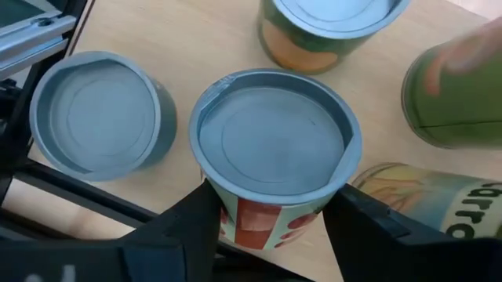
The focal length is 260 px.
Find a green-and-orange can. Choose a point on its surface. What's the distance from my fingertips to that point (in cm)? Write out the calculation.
Where the fingertips would meet: pixel (274, 185), depth ~ 10.9 cm
Green-and-orange can: pixel (452, 85), depth ~ 12.1 cm
Forward = object depth - fingertip depth = 12.1 - 10.9 = 1.2 cm
Right of the fingertips ~ 8.6 cm
Down from the fingertips ~ -4.6 cm
Distance = sqrt(forward**2 + right**2 + down**2) = sqrt(1.2**2 + 8.6**2 + (-4.6)**2) = 9.8 cm
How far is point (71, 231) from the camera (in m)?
0.154
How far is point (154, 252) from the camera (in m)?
0.045
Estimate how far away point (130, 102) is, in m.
0.119
